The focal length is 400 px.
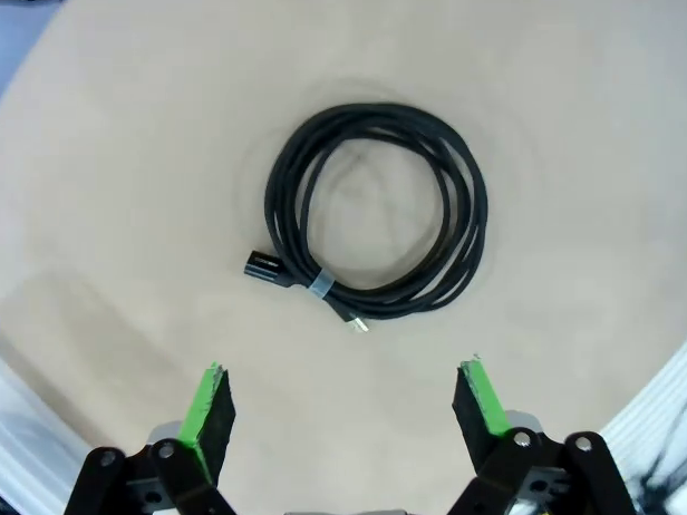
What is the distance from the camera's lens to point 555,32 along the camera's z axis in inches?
8.77

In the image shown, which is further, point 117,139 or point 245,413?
point 245,413

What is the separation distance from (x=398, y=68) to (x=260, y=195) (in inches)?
4.64

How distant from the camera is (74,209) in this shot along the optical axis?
24.6 centimetres

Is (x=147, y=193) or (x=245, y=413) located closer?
(x=147, y=193)

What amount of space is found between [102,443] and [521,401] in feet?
1.24

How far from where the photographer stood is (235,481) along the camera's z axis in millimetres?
312

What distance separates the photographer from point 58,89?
22.2 cm

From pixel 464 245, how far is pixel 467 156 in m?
0.06

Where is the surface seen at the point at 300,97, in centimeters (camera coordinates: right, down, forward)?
(-2.6, -9.8, 23.4)

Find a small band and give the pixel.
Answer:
[320, 285]

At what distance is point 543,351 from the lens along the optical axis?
0.29 meters

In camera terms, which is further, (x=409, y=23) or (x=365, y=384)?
(x=365, y=384)

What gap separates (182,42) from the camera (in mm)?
221

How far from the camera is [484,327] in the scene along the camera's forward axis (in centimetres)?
28.0

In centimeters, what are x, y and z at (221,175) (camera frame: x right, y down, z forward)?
(-7.7, -5.2, 24.5)

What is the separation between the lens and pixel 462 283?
0.26 metres

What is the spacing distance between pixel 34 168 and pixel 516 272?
36.5 centimetres
